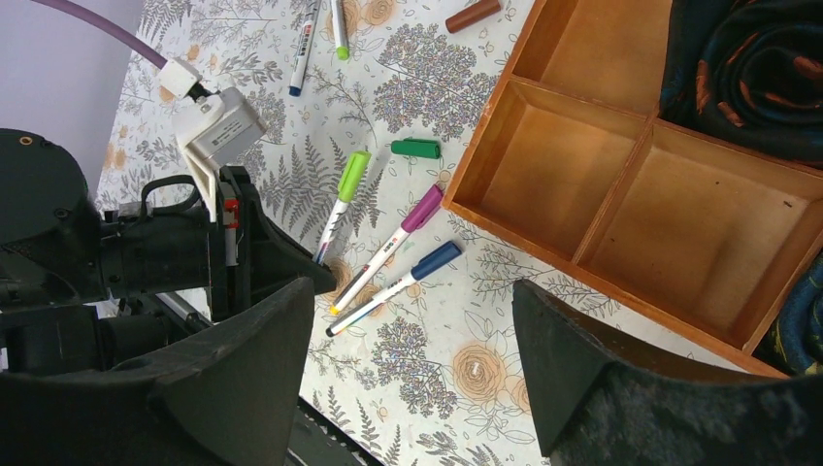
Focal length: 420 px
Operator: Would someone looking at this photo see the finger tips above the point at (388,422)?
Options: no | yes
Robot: yes
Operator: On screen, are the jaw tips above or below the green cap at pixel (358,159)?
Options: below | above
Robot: below
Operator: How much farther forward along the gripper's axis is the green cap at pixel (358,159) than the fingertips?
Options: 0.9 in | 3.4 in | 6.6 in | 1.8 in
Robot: 6.6 in
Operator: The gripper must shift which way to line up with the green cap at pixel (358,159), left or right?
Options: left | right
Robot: left
